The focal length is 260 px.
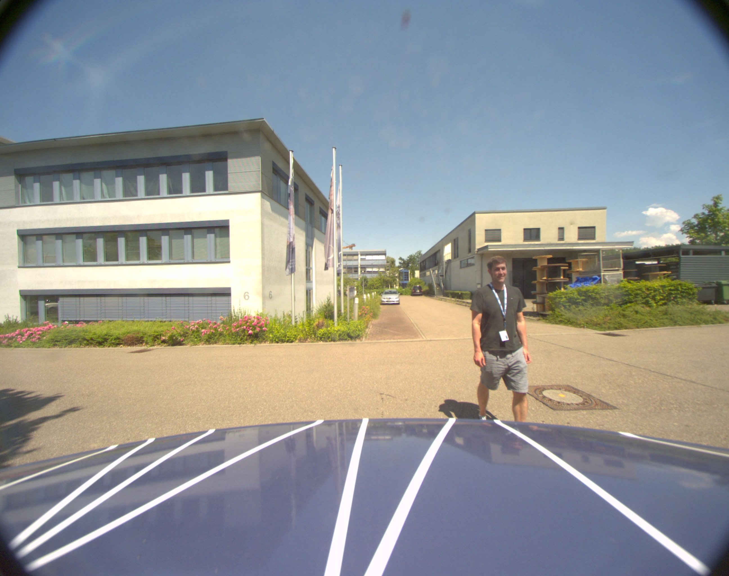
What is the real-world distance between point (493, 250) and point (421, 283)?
31.1 metres

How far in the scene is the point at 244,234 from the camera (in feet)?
39.0

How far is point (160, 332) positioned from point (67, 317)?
32.2 feet

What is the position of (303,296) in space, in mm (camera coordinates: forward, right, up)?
(17118, -4151, -374)

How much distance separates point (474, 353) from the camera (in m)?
2.55

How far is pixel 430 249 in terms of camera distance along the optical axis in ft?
179

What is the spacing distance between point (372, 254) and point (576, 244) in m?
41.5

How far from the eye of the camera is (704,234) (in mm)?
20961

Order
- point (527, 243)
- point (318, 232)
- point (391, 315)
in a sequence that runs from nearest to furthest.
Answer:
point (391, 315), point (318, 232), point (527, 243)

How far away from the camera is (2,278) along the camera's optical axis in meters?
13.9

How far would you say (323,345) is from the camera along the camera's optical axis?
26.2 ft

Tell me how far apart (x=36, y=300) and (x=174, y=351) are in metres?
15.1

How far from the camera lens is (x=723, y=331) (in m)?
7.91

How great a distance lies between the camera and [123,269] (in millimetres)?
12857

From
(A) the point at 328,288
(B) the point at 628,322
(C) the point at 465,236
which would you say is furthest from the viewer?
(C) the point at 465,236

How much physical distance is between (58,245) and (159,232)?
20.1ft

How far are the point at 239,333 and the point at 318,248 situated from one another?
13.0 meters

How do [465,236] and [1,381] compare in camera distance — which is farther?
[465,236]

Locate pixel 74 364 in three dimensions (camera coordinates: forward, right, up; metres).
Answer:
(7.01, -8.00, -2.02)

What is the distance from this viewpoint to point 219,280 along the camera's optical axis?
12172 mm

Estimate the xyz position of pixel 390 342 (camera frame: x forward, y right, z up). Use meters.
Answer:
(8.11, 0.79, -1.64)

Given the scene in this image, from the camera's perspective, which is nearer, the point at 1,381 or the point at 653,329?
the point at 1,381

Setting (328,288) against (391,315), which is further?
(328,288)
